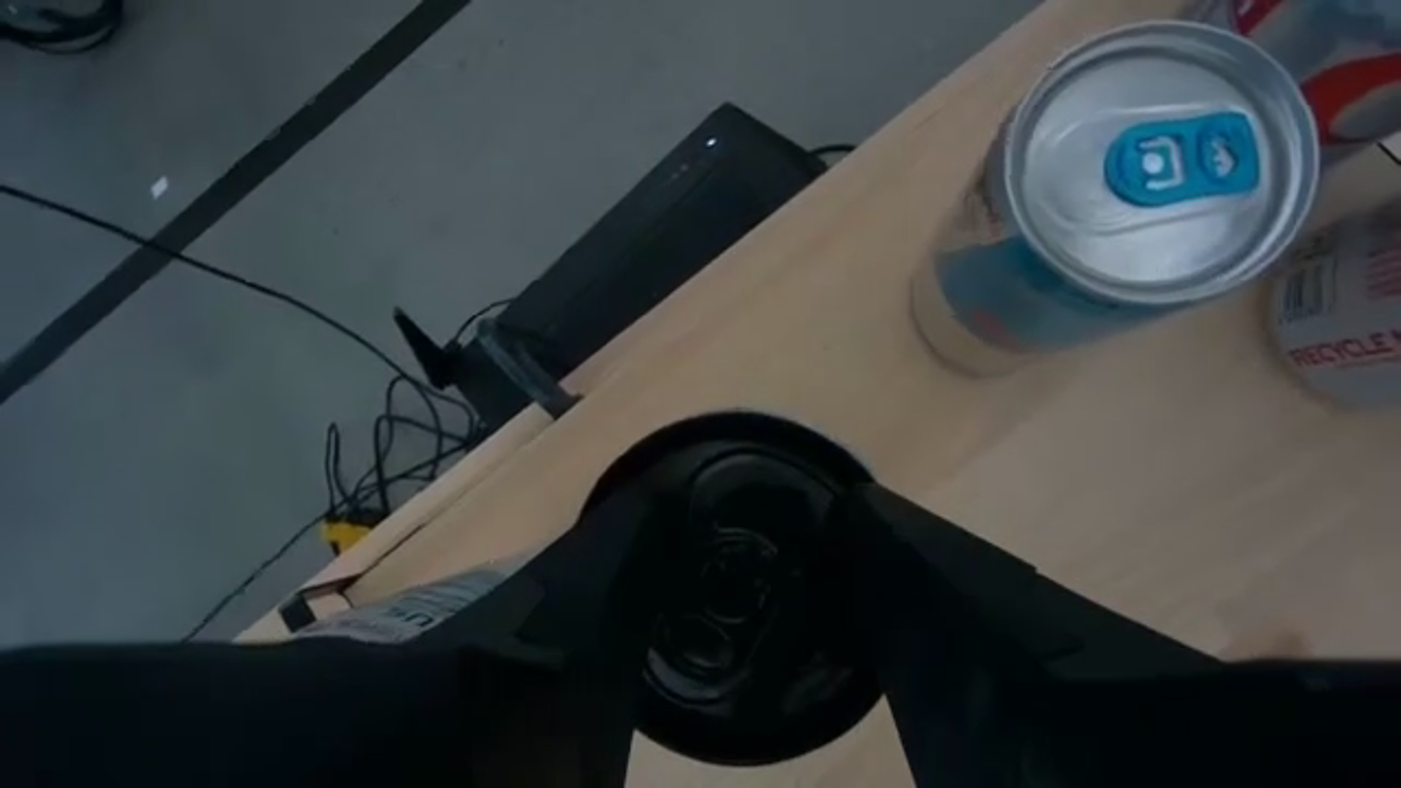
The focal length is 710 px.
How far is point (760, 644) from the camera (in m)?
0.104
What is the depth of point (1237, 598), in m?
0.238
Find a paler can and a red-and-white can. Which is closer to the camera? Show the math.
Paler can: at (1141, 198), depth ~ 12.4 cm
Red-and-white can: at (1336, 296), depth ~ 20.4 cm
Compare the depths: 12.4 < 20.4
Closer: paler can
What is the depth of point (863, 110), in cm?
122.8
